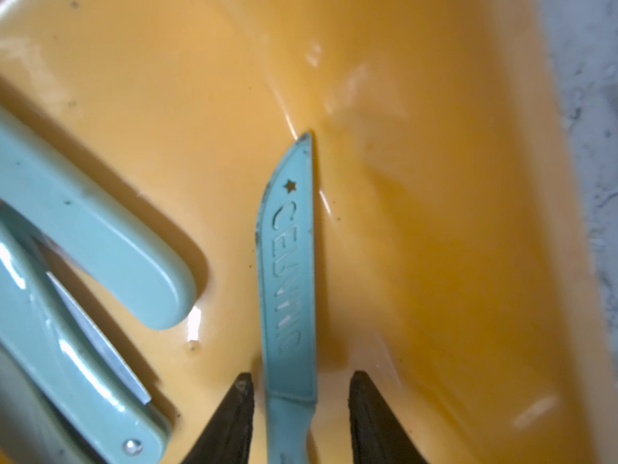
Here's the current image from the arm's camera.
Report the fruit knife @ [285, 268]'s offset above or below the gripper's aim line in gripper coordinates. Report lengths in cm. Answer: 4cm up
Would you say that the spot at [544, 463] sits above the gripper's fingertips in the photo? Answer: no
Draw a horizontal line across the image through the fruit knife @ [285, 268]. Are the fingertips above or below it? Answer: below
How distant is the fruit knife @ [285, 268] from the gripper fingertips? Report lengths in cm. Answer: 4cm
